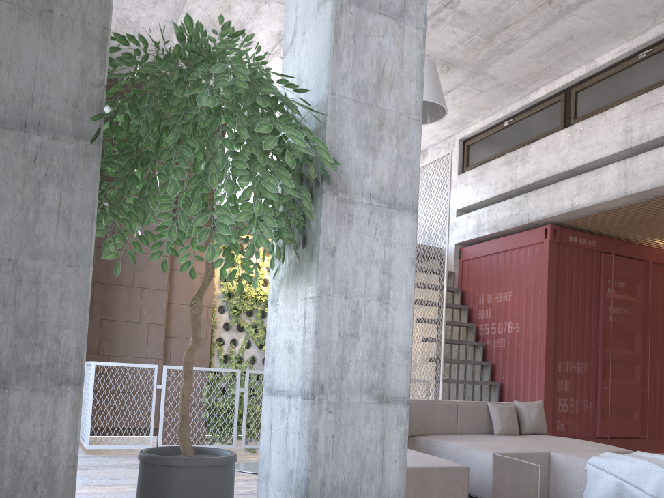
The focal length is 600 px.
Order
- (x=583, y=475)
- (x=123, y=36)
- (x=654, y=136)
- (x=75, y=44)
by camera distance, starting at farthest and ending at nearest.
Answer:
(x=654, y=136), (x=583, y=475), (x=123, y=36), (x=75, y=44)

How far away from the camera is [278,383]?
231cm

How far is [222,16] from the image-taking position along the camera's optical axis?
212cm

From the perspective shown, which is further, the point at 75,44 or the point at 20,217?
the point at 75,44

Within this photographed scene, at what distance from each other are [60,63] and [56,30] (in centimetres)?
10

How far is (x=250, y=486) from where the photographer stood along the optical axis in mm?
4836

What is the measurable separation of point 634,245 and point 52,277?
901 cm

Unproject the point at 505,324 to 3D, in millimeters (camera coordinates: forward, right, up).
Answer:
(8690, 2530, -1097)

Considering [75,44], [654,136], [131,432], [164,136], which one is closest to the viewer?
[75,44]

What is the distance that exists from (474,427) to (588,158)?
12.7ft

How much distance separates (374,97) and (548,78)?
6973 mm

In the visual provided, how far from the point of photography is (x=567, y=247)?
8.41 m

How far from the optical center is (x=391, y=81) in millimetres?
2383

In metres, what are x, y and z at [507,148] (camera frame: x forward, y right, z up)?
(9.32, 2.62, 1.48)

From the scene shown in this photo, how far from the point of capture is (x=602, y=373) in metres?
8.32

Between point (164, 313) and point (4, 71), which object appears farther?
point (164, 313)

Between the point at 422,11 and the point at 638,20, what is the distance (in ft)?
19.1

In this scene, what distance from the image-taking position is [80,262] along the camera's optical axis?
176 centimetres

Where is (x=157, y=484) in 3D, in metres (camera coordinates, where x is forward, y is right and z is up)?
(1.85, -0.57, -0.76)

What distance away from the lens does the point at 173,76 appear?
1.92m

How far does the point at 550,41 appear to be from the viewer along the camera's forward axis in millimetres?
7665

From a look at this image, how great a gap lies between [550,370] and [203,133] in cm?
679

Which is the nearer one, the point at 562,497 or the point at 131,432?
the point at 562,497
